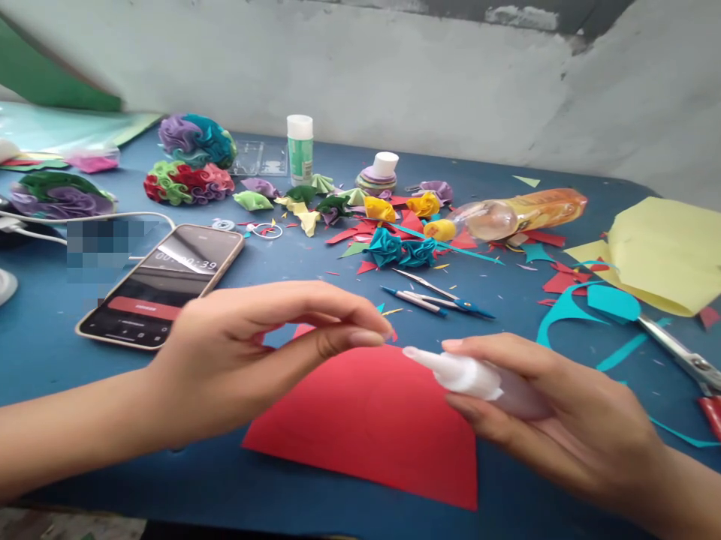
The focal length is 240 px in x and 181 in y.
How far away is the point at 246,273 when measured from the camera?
9.07 inches

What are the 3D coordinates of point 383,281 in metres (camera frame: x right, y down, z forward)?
(0.022, 0.015, 0.252)

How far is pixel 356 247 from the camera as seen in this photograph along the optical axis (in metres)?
0.277

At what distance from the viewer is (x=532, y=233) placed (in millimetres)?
338

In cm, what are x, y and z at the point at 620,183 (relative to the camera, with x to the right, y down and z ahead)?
(47.3, -21.1, 49.0)

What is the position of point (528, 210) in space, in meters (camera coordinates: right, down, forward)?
(0.182, -0.086, 0.281)

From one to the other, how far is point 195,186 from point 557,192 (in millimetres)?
435

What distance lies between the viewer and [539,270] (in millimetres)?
305

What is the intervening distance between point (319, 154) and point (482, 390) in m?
0.478

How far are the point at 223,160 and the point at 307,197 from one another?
5.26 inches

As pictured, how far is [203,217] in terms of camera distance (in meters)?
0.265

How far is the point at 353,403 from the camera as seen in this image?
0.170m

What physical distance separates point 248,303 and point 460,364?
10.2 cm

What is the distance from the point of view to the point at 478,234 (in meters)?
0.321

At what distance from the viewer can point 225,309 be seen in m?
0.079

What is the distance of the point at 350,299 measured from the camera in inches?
3.65

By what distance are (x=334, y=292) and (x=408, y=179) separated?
37.7 cm

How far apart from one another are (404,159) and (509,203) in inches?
9.95
